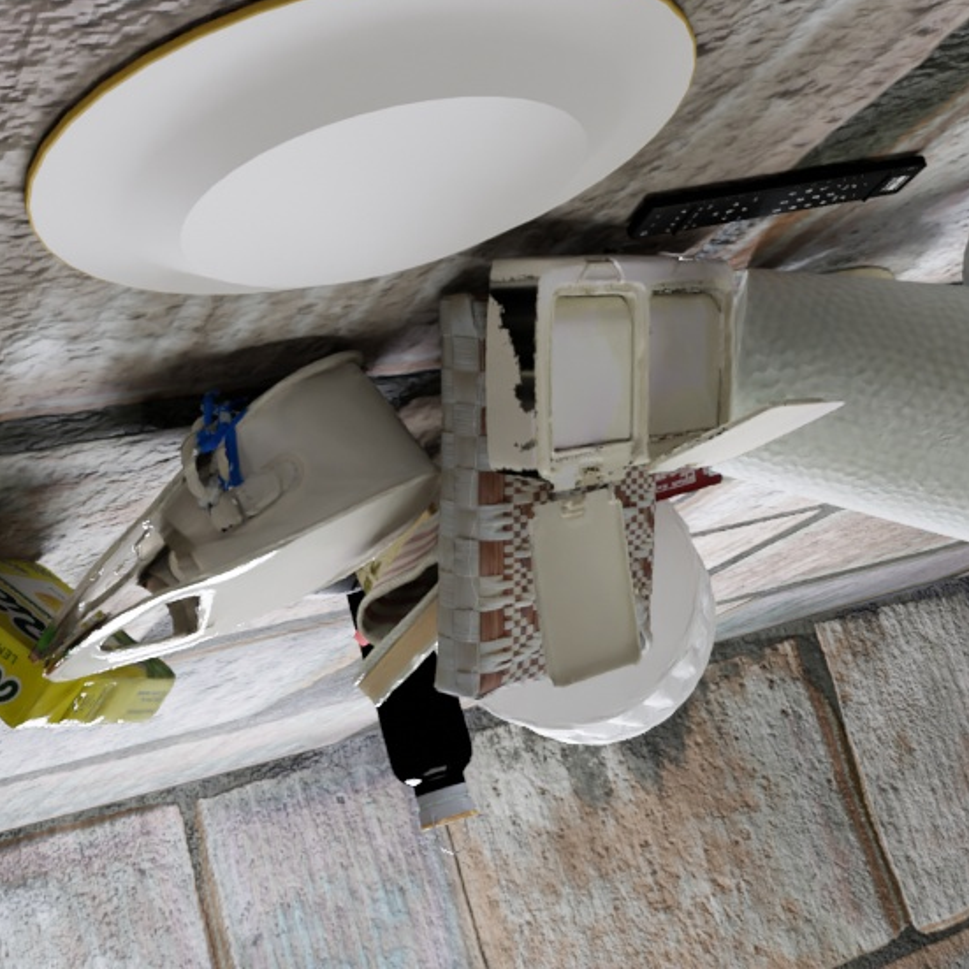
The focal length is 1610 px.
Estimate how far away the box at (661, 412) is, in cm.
69.6
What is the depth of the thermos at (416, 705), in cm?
118.8
